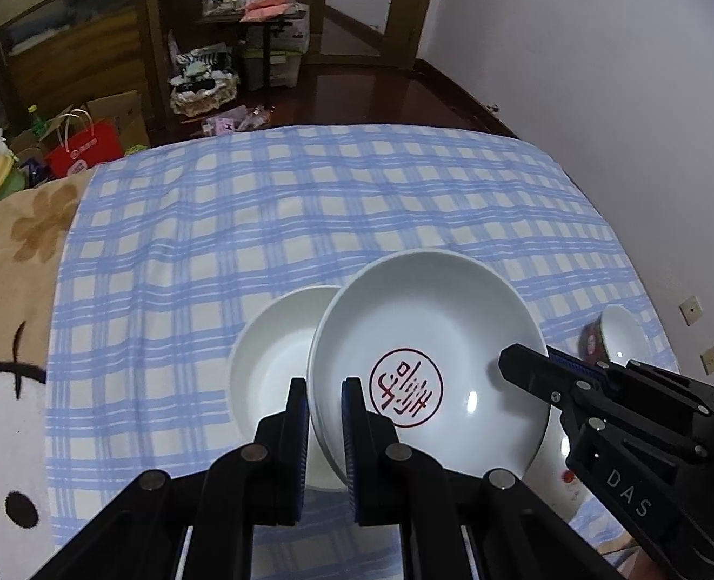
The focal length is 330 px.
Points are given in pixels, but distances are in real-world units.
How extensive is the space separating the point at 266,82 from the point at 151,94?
0.478 meters

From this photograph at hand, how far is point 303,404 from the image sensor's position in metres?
0.101

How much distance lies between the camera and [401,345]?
0.163m

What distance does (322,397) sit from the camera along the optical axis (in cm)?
12.9

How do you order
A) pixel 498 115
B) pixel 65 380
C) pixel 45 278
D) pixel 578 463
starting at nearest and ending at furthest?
pixel 578 463, pixel 65 380, pixel 45 278, pixel 498 115

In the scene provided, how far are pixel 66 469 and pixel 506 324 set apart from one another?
1.188ft

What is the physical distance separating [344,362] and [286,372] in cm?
12.4

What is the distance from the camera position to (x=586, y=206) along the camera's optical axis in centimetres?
52.1

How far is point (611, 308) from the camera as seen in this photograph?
31.5 cm

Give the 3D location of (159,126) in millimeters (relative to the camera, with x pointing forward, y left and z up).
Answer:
(1066, 784, 680)

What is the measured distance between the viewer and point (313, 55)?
1631mm

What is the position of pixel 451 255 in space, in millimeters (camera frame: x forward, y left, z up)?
(148, -43, 16)

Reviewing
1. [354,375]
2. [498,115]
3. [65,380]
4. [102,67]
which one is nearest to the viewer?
[354,375]

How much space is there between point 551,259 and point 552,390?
0.339 meters

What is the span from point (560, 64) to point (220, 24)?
1390 mm

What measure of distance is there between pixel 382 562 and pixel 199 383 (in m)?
0.218

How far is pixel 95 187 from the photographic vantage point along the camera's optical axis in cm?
35.0

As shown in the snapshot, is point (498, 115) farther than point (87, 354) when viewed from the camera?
Yes

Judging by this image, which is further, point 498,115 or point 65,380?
point 498,115

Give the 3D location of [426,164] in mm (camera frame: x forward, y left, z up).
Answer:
(456, -103, 182)

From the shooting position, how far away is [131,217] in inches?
13.18

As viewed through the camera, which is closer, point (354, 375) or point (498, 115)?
point (354, 375)

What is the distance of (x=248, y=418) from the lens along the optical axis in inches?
8.56
